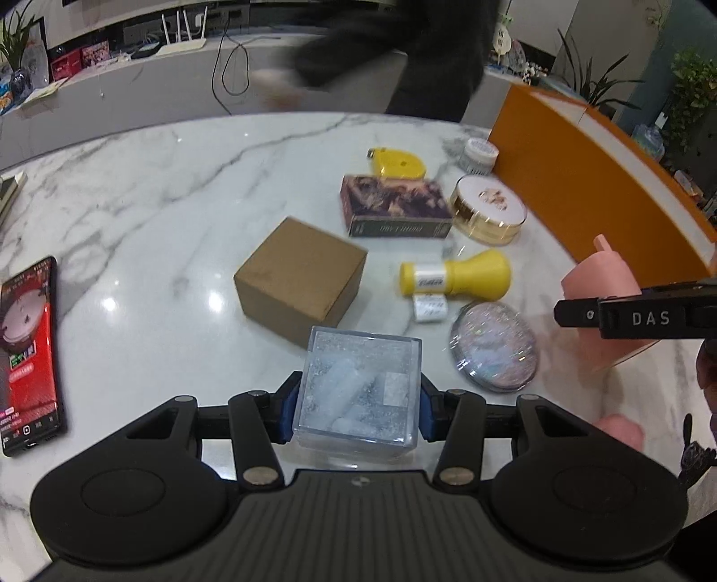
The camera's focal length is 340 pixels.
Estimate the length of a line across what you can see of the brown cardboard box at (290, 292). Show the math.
Actual span ~ 6.9 cm
Edges: (270, 329), (325, 232)
Span in pixels = sqrt((325 - 270)**2 + (329 - 232)**2) = 112 px
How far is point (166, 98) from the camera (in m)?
0.990
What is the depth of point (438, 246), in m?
0.282
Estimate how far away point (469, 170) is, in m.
0.358
